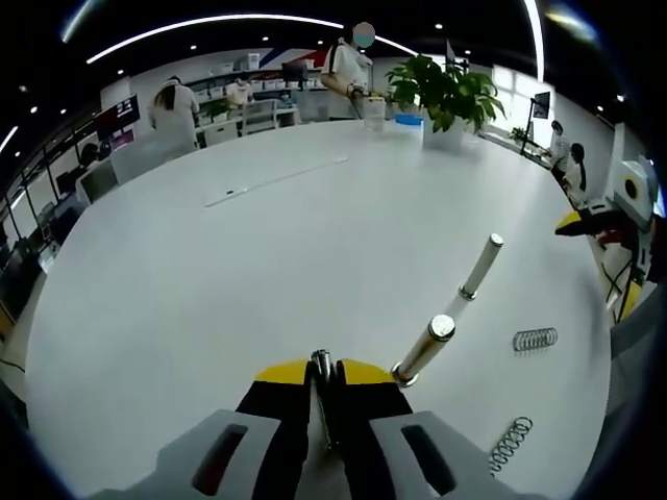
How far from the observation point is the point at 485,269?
0.443 feet

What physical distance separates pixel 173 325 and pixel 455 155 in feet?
2.458

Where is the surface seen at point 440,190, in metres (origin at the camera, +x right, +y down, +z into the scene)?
(0.185, -0.115, 0.321)

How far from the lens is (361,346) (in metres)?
0.133

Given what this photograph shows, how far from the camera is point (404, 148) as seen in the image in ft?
1.763

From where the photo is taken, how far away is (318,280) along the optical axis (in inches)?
6.96

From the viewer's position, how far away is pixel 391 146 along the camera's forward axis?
1.794ft

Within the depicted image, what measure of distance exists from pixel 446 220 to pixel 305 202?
0.598ft

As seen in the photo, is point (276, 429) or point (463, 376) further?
point (463, 376)

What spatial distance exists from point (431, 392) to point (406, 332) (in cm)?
4.6

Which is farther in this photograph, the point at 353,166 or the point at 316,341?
the point at 353,166

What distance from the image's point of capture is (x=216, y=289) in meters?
0.169

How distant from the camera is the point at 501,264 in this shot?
0.186m

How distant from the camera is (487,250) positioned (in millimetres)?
127

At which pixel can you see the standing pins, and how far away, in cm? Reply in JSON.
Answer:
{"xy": [426, 348], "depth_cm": 8.1}

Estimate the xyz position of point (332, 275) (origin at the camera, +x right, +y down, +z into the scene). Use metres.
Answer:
(0.003, 0.013, 0.180)

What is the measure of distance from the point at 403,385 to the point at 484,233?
8.68 inches

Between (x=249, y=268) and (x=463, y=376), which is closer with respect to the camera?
(x=463, y=376)
